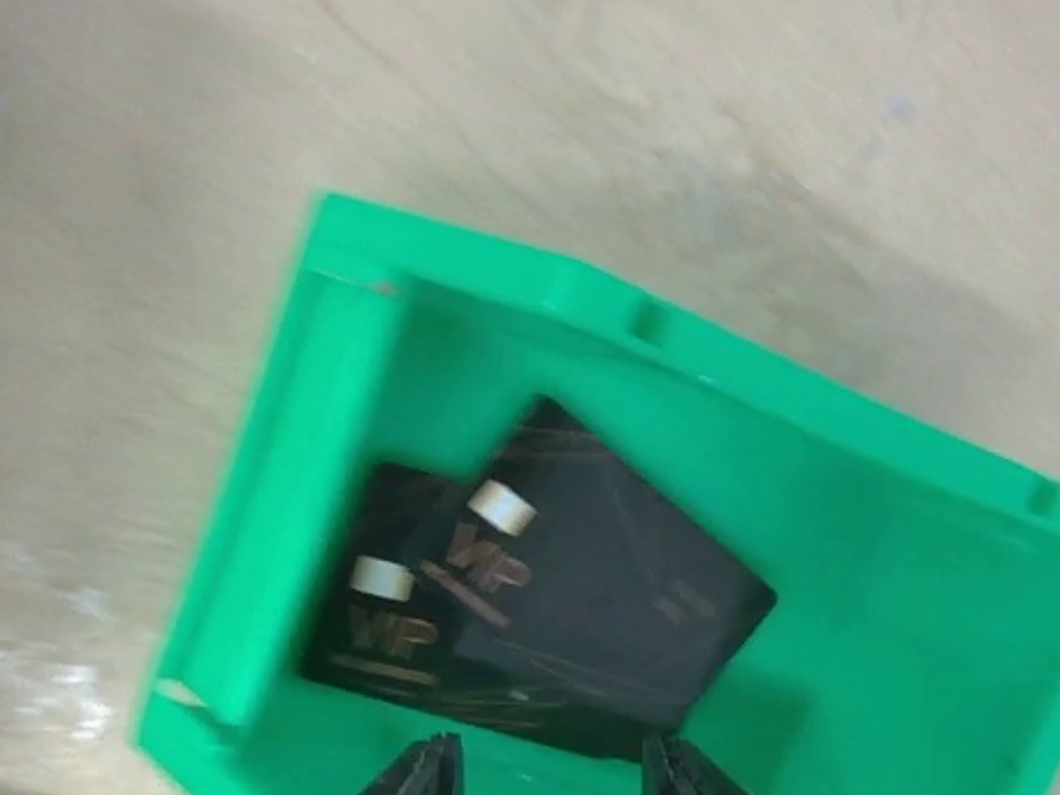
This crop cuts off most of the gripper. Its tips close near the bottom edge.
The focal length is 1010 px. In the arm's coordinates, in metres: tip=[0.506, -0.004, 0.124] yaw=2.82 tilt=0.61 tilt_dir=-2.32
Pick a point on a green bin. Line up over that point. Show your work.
Green bin: at (894, 708)
Going straight down, the gripper lands at: (431, 607)
Offset right in the picture ≈ 0.111 m
Offset up in the picture ≈ -0.027 m
Picture right, in the arm's axes = (cos(yaw), sin(yaw)) = (cos(2.82), sin(2.82)) = (-0.949, 0.316)
Picture up, in the arm's axes = (-sin(yaw), cos(yaw)) = (-0.316, -0.949)
Move = offset right · picture right + offset up · picture up = 0.111 · (-0.949, 0.316) + (-0.027) · (-0.316, -0.949) = (-0.097, 0.061) m
Goal = tip + move = (0.506, -0.004) + (-0.097, 0.061) = (0.409, 0.057) m
Distance to move = √((-0.097)² + 0.061²) = 0.115 m
Lined up to begin with (within 0.02 m)? 0.115 ≥ 0.02, so no
